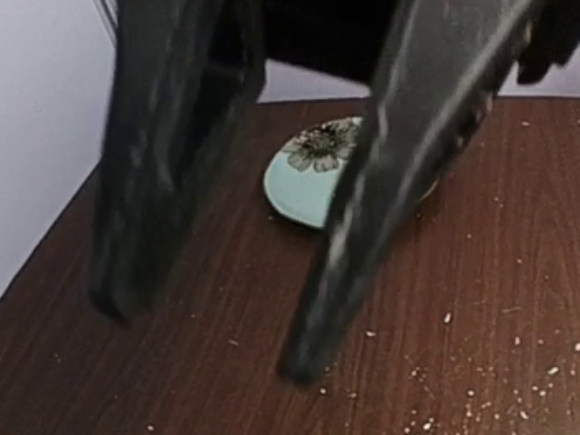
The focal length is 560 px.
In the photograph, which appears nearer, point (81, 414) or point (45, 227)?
point (81, 414)

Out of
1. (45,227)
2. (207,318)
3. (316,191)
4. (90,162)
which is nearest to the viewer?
(207,318)

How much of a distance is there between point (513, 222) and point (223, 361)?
1.024 feet

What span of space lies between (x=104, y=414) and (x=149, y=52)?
0.463m

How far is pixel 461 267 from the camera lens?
0.500 metres

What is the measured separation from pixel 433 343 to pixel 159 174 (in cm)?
41.5

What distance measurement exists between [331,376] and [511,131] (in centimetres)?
38.4

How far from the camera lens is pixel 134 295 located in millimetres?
77

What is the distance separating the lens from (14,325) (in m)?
0.575

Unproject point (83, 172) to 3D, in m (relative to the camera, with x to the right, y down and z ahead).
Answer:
(-0.302, -0.068, 0.776)

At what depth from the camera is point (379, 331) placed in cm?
47.0

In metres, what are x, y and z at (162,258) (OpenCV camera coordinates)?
(-0.020, 0.006, 0.085)

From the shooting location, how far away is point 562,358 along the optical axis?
0.406 metres

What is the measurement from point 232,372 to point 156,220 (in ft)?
1.363

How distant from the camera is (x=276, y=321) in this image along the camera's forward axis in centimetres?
50.3

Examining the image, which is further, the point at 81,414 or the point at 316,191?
the point at 316,191

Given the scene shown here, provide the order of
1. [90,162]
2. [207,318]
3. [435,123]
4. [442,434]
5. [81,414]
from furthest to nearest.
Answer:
[90,162] > [207,318] > [81,414] > [442,434] > [435,123]

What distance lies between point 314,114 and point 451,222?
28.8cm

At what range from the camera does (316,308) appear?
0.067 metres

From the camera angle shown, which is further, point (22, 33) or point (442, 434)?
point (22, 33)

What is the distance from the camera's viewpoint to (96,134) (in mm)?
806

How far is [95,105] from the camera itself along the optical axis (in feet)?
2.616

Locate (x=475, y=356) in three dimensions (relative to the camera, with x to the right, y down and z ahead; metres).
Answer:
(0.153, 0.111, 0.429)
